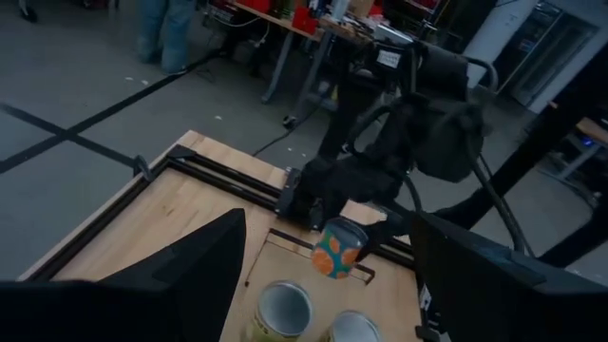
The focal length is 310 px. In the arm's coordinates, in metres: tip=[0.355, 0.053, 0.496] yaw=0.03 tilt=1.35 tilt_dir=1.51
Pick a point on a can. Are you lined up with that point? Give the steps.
Can: at (337, 249)
Going straight down, the gripper lands: below the picture
Offset right in the picture ≈ 0.111 m
Offset up in the picture ≈ 0.203 m
Picture right, in the arm's axes = (cos(yaw), sin(yaw)) = (cos(0.03), sin(0.03)) = (1.000, 0.030)
Picture up, in the arm's axes = (-sin(yaw), cos(yaw)) = (-0.030, 1.000)
Move = offset right * picture right + offset up * picture up = 0.111 * (1.000, 0.030) + 0.203 * (-0.030, 1.000) = (0.105, 0.206) m
Target = tip + move = (0.355, 0.053) + (0.105, 0.206) = (0.460, 0.259) m
Length of the move = sqrt(0.105^2 + 0.206^2) = 0.231 m
Lined up (within 0.02 m)? 0.231 >= 0.02, so no
